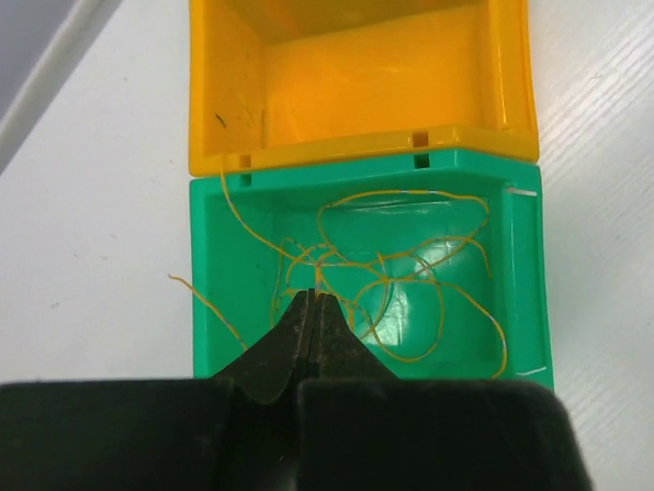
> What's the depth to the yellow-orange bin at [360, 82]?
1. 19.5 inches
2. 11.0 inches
2
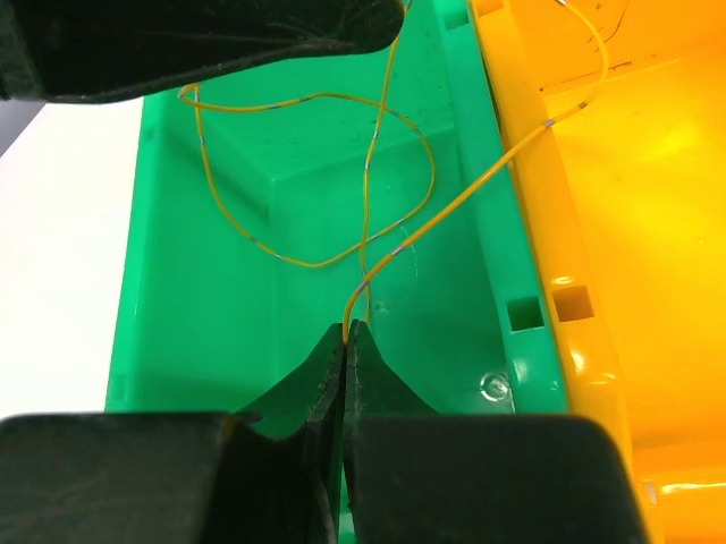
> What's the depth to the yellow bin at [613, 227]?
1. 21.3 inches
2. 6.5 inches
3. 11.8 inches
2
